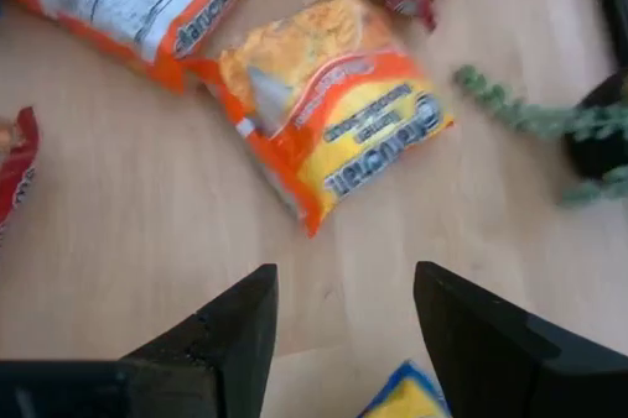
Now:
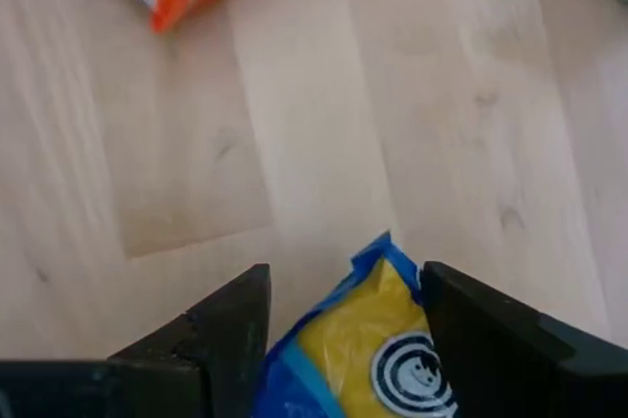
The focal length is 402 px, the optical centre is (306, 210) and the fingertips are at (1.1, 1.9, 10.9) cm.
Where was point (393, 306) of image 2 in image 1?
[418, 402]
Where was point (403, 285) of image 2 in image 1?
[423, 391]
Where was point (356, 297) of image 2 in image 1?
[392, 399]
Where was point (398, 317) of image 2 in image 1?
[421, 408]
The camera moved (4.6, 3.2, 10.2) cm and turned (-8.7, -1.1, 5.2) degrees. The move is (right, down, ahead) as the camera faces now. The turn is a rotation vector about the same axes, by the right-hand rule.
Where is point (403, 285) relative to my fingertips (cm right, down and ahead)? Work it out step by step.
Match in image 1: (423, 391)
Lens distortion: small, but the point shifts too little to triangulate reliably
Depth ≈ 9.7 cm
Right of the camera = (x - centre x) × depth / focal length = (403 - 306) × 9.7 / 402 = 2.3 cm
Down from the camera = (y - centre y) × depth / focal length = (285 - 210) × 9.7 / 402 = 1.8 cm
From the fingertips = (right, down, depth) - fingertips = (2.3, 1.8, 9.7) - (1.1, 1.9, 10.9) = (1.2, -0.1, -1.2) cm
Would closing now pinch that exact spot? yes
